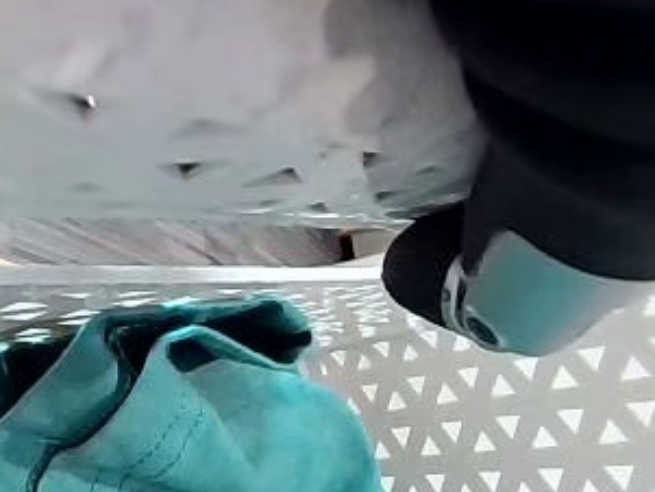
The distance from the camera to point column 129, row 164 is 7.2 cm.
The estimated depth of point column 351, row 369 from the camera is 25.6 cm.
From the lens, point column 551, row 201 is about 7.3 cm away.
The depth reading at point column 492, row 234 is 8.6 cm.
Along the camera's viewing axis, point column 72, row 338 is 16.7 cm out.
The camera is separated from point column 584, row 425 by 19.4 cm.
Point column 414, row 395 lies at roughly 23.4 cm from the camera.
